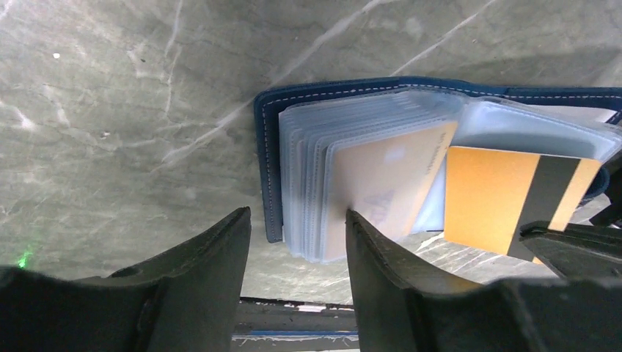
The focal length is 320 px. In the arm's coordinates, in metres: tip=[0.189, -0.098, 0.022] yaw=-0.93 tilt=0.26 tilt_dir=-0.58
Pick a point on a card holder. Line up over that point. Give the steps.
Card holder: pixel (275, 99)
Spot straight below the gripper: (297, 215)
Error right in the image: about -0.004 m
Error up in the image: about 0.054 m
Image right, in the arm's axes = (cos(yaw), sin(yaw)) = (cos(-0.93), sin(-0.93)) = (0.598, -0.802)
Image up, in the arm's axes = (-sin(yaw), cos(yaw)) = (0.802, 0.598)
Move = error right * image right + error up * image up = -0.004 * (0.598, -0.802) + 0.054 * (0.802, 0.598) = (0.041, 0.036) m
New position = tip + move = (0.189, -0.098) + (0.041, 0.036) = (0.230, -0.062) m
Distance to move = sqrt(0.041^2 + 0.036^2) = 0.055 m
Lined up before the move (within 0.02 m)? 0.055 >= 0.02, so no
